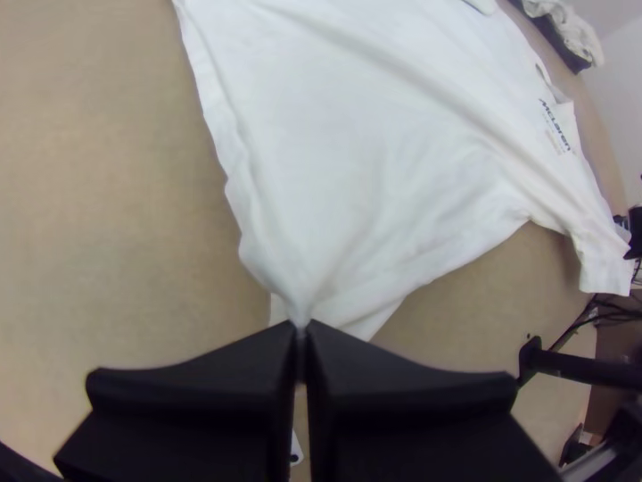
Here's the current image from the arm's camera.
The surface at (548, 336) lies at roughly 31.9 centimeters from the camera.
The surface at (427, 292) lies at roughly 26.2 centimeters from the camera.
The surface at (289, 121) lies at roughly 23.0 centimeters from the camera.
The surface at (109, 350) lies at roughly 18.1 centimeters from the camera.
The surface at (528, 102) lies at roughly 32.7 centimeters from the camera.
The surface at (80, 233) lies at roughly 18.4 centimeters from the camera.
